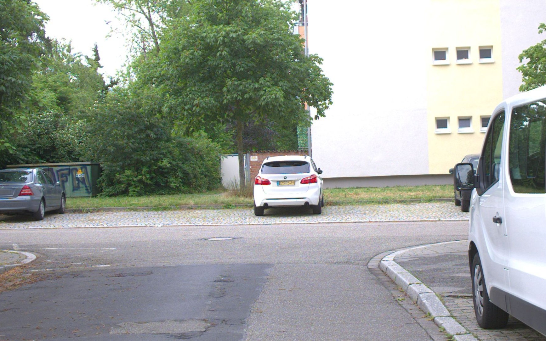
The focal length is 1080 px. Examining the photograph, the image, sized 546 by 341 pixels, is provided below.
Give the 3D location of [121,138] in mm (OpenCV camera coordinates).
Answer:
(-5793, -1214, 41349)

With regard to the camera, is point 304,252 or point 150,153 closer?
point 304,252

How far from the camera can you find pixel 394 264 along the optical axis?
48.3 ft

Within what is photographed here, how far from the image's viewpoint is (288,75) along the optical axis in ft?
109

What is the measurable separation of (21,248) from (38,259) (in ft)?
7.16

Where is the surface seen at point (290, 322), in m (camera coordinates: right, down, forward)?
(0.16, 1.43, 10.15)

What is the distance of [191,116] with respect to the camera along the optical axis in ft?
112

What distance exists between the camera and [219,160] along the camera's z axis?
4349 centimetres

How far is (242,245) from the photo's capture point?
62.6 ft

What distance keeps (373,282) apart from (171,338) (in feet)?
15.2

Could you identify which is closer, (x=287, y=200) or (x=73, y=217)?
(x=287, y=200)

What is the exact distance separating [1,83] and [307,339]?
22.2 metres

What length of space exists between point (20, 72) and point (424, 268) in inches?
739

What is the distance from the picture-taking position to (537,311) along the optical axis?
23.1ft

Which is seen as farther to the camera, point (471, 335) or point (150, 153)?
point (150, 153)

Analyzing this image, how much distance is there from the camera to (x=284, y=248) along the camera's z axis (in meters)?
18.2

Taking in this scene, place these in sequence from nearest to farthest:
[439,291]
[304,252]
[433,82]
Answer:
1. [439,291]
2. [304,252]
3. [433,82]

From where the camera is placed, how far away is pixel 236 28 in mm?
32579

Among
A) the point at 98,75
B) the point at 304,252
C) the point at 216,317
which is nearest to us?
the point at 216,317

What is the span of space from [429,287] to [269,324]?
2.60 m

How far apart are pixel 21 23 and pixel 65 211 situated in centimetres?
561

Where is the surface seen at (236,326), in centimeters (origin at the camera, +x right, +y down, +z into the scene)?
(-33, 143, 995)

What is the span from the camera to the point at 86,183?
139 feet
